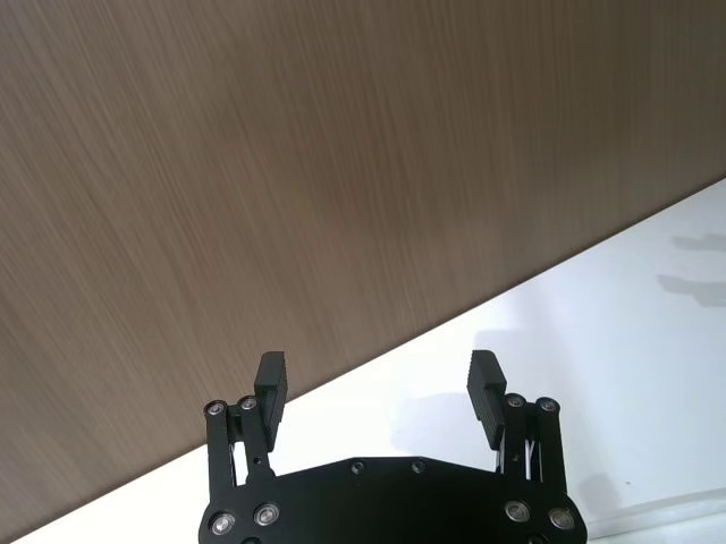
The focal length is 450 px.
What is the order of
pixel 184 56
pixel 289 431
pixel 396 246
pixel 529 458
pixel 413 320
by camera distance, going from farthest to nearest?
pixel 413 320 > pixel 396 246 > pixel 289 431 > pixel 184 56 > pixel 529 458

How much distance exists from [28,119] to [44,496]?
0.937 ft

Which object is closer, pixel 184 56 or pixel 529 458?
pixel 529 458

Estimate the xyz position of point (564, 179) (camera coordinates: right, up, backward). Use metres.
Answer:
(0.220, 0.103, -0.483)

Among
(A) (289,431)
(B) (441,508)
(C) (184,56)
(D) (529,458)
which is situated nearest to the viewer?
(B) (441,508)

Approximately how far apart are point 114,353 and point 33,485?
12.3 cm

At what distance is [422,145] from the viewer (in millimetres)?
398

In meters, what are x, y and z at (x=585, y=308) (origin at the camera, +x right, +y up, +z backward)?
(0.214, -0.033, -0.425)

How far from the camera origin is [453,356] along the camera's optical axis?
0.42 m

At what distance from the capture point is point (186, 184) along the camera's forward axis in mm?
326

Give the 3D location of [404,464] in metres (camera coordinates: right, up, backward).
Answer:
(0.013, -0.057, -0.133)

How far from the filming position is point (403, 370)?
1.373 ft

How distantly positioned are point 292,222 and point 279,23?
0.15 metres

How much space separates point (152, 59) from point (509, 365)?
14.13 inches

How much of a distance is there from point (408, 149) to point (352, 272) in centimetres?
12.1

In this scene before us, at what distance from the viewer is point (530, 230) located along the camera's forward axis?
0.48m

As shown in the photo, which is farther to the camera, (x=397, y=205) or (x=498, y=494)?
(x=397, y=205)

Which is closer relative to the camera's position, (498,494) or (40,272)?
(498,494)

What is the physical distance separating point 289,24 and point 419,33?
4.32 inches

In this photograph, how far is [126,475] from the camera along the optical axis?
373 millimetres

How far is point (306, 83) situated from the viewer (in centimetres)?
34.0

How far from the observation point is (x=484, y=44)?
39.4 cm

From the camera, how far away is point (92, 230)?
309 mm
